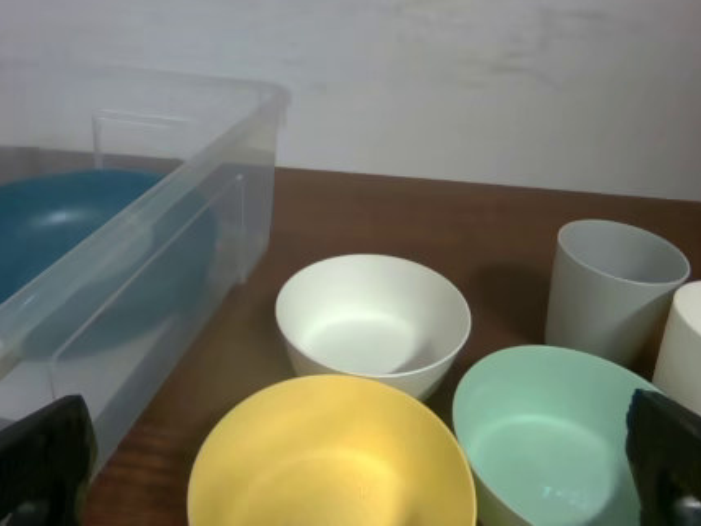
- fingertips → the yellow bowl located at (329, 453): 8.0 inches
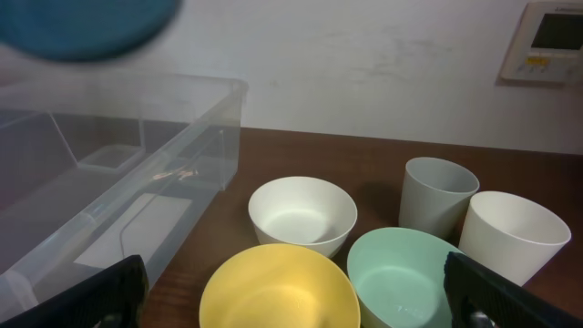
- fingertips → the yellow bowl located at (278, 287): 8.0 inches
